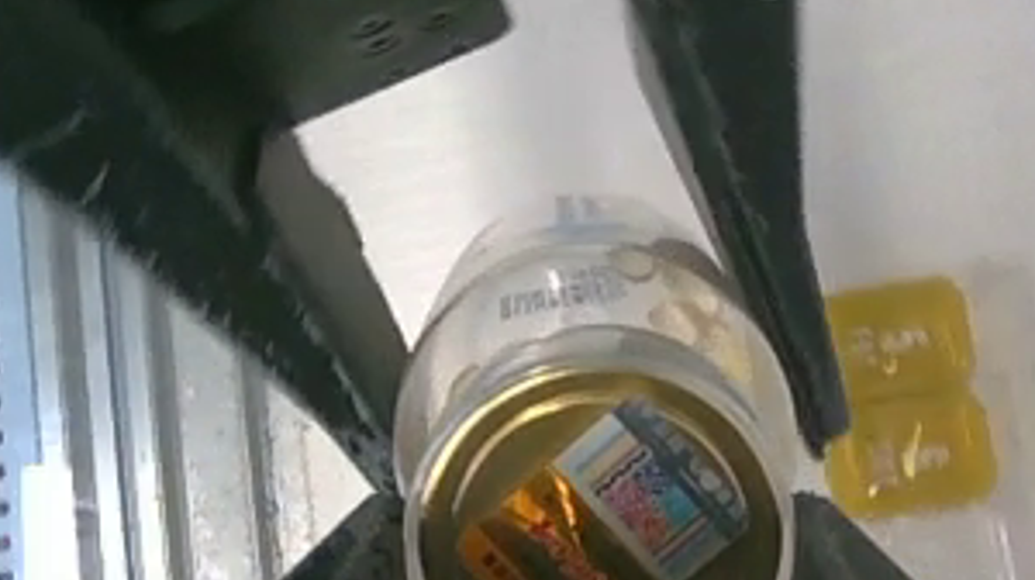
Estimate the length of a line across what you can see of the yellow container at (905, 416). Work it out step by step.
Actual span ≈ 5.8 cm
Opposite edges: (888, 285), (917, 511)
Apparent span = √((917 − 888)² + (511 − 285)²) = 228 px
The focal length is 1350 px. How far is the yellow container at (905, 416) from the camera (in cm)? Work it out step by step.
Depth = focal length × actual span / apparent span = 1350 × 5.8 / 228 = 34.3 cm
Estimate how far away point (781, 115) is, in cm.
16.8
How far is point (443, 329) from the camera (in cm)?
16.0
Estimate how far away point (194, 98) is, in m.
0.158
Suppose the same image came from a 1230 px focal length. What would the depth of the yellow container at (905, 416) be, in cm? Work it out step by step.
Depth = focal length × actual span / apparent span = 1230 × 5.8 / 228 = 31.3 cm
